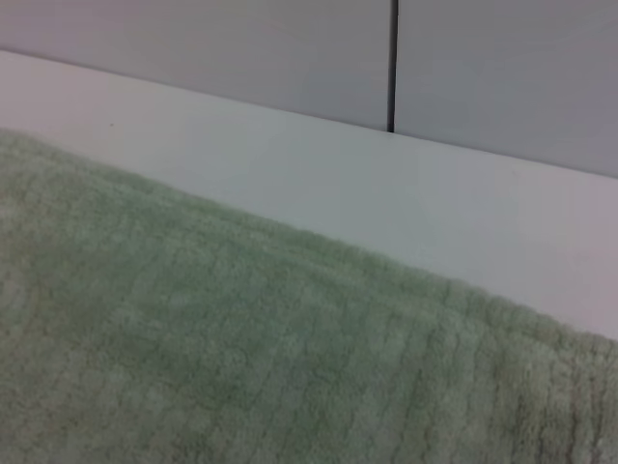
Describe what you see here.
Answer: A fuzzy green cloth or mat lies on a smooth white surface, with plain pale grey panels separated by a dark gap behind it.
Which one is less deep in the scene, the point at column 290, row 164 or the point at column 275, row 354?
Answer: the point at column 275, row 354
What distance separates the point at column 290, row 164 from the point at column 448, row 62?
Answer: approximately 8 cm
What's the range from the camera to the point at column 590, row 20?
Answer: approximately 21 cm
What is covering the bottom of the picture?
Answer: It is a soft, green ribbed fabric, like a towel or a mat.
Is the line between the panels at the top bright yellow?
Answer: No, it's dark.
